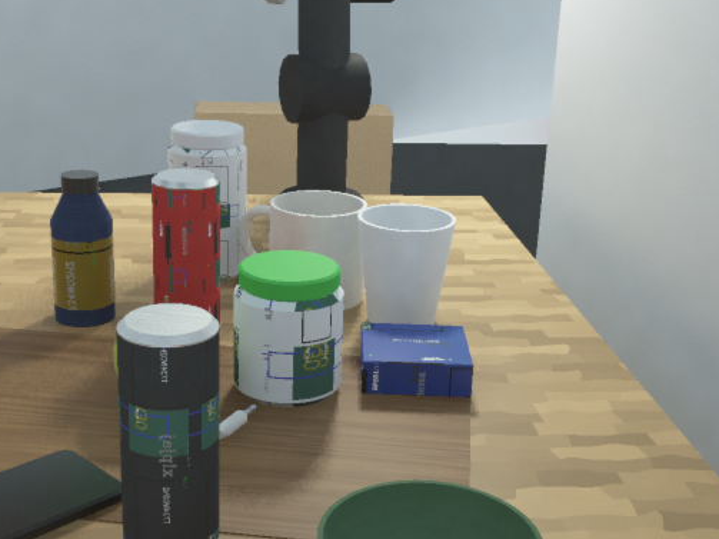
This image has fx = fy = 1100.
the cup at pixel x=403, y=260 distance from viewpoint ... 0.895 m.
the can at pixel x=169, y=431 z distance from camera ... 0.563 m.
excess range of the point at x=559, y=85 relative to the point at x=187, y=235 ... 0.464 m.
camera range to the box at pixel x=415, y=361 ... 0.801 m.
